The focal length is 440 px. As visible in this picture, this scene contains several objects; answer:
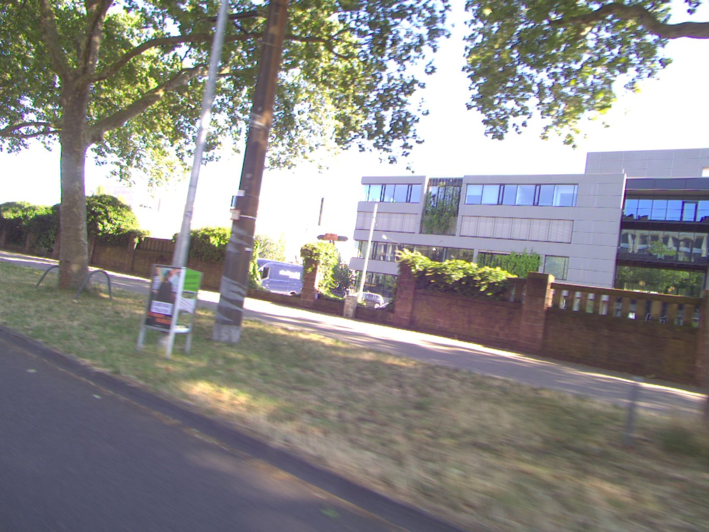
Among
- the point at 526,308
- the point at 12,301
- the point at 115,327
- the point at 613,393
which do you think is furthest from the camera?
the point at 526,308

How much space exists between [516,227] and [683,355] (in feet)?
125

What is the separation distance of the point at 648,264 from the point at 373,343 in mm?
43391

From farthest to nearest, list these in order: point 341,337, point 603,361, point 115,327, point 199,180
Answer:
point 603,361 → point 341,337 → point 115,327 → point 199,180

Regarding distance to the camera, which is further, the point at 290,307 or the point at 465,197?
the point at 465,197

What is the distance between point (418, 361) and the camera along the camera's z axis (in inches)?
359

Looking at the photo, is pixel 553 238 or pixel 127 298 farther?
pixel 553 238

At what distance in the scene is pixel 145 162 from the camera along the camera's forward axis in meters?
28.2

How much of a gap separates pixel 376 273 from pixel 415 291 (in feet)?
137

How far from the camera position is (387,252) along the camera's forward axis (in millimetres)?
57427

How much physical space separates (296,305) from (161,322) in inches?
513

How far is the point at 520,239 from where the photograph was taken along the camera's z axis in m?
47.6

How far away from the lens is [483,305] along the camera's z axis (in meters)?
14.7

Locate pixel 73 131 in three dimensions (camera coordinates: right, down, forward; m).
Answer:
(-7.53, -3.47, 12.36)

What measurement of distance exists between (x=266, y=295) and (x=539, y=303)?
11979 mm

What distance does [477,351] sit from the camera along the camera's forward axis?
12518 mm

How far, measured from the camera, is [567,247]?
146ft

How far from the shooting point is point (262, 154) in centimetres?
872

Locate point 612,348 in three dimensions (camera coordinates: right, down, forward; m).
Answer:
(7.58, 2.32, 12.37)

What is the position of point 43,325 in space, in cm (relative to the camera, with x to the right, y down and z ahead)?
(-487, 91, 716)

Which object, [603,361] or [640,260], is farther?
[640,260]

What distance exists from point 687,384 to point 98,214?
1271 inches

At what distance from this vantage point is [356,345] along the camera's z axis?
10.3 meters
